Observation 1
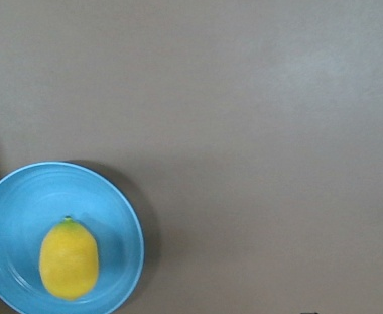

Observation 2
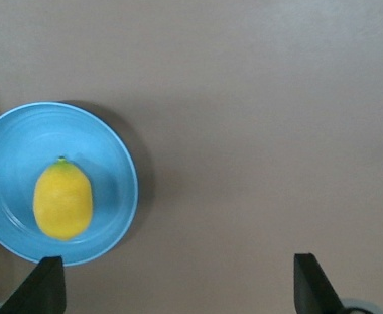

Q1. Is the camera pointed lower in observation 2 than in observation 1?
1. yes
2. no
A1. 1.

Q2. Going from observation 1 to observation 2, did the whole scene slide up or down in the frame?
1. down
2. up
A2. 2.

